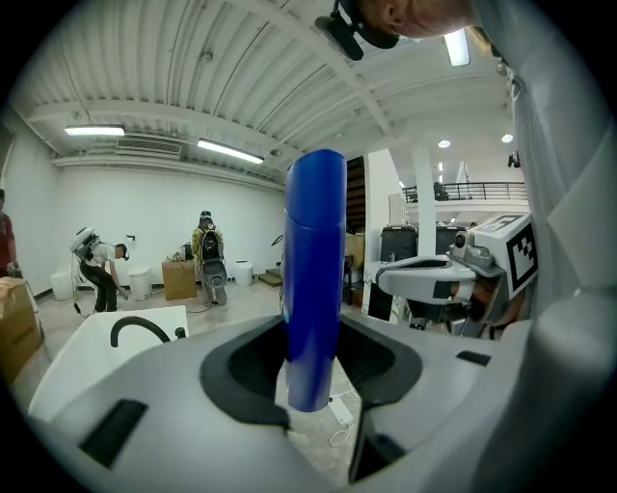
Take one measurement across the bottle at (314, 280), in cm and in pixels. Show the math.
True size ~ 2.8 cm
Opposite edges: (284, 279), (341, 281)
Apparent size = sqrt((341 - 284)**2 + (281 - 279)**2) = 57 px
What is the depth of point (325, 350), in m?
0.069
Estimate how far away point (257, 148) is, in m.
2.482
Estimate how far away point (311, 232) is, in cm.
6.4
